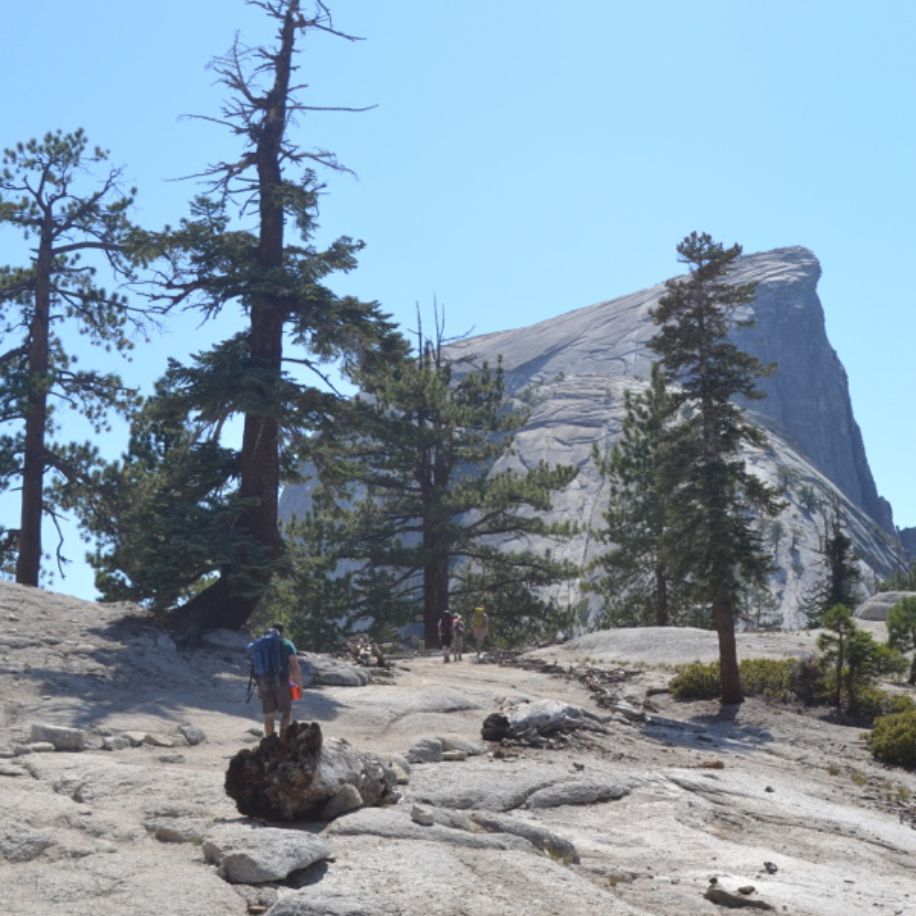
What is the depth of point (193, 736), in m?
14.273
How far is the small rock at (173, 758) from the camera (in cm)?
1252.7
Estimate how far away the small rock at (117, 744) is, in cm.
1286.7
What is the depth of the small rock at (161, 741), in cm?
1344.5
